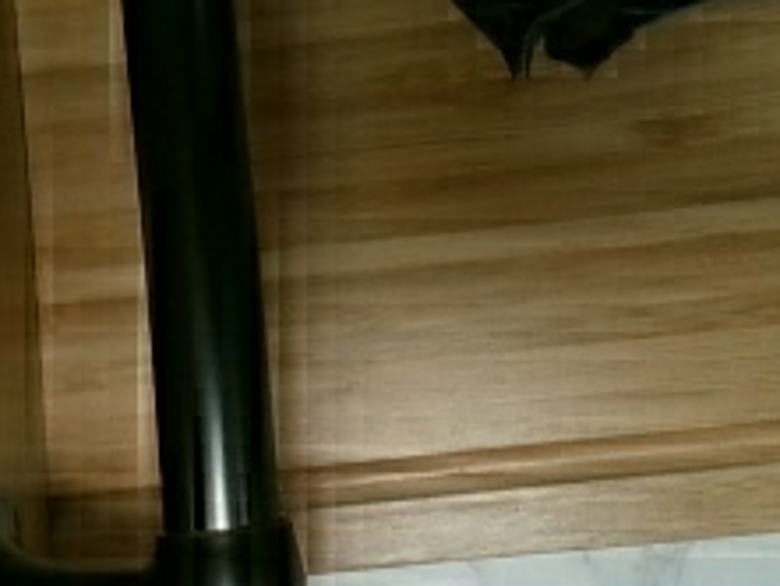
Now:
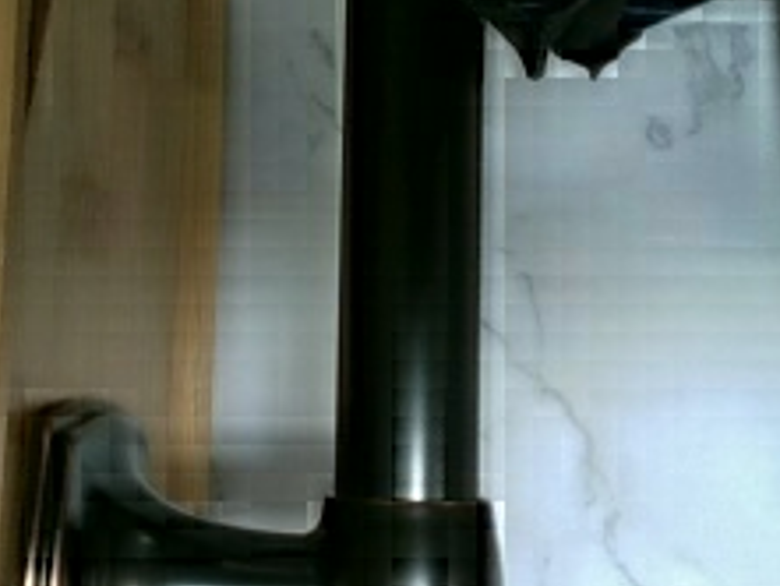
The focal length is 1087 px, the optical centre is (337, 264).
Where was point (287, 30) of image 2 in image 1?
out of view
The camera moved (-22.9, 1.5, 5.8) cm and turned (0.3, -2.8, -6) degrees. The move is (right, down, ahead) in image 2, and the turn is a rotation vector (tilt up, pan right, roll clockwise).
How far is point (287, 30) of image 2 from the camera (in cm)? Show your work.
Same point in image 1: out of view, so can't triangulate
Depth by eye ≈ 24.1 cm
